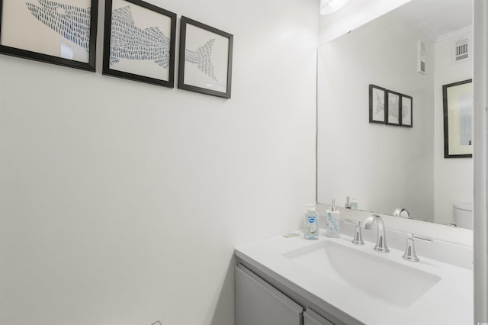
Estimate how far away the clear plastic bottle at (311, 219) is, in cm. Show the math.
Edge pixels: (311, 203), (311, 239)
Actual size ≈ 19.3 cm
Size in pixels = 239 − 203 = 36 px
Focal length ≈ 230 px
Distance = focal length × actual size ÷ size in pixels = 230 × 19.3 ÷ 36 = 123.3 cm
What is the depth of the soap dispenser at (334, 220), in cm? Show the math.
Edge pixels: (333, 199), (333, 237)
Actual size ≈ 21.2 cm
Size in pixels = 237 − 199 = 38 px
Distance = focal length × actual size ÷ size in pixels = 230 × 21.2 ÷ 38 = 128.3 cm
